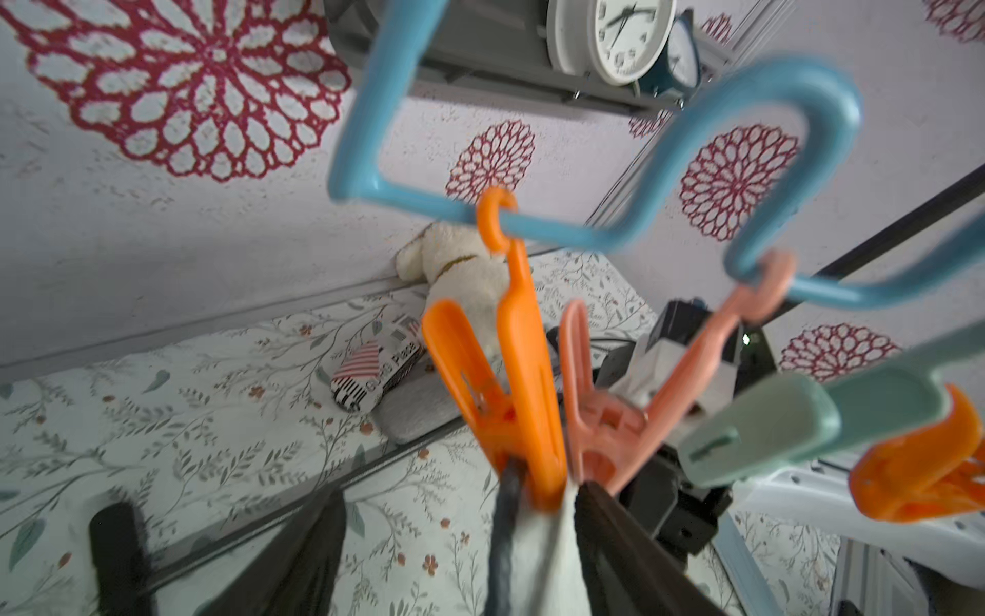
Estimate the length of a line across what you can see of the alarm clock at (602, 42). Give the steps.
Real size ≈ 11.6 cm
Opposite edges: (548, 42), (665, 42)
Size in the image = 665 − 548 = 117 px
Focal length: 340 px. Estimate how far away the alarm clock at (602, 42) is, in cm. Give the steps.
Depth = focal length × real size ÷ size in the image = 340 × 11.6 ÷ 117 = 33.7 cm
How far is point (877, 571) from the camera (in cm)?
60.3
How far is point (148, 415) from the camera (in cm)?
33.8
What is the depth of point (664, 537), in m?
0.186
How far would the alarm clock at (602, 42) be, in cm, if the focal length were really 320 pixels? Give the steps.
Depth = focal length × real size ÷ size in the image = 320 × 11.6 ÷ 117 = 31.7 cm
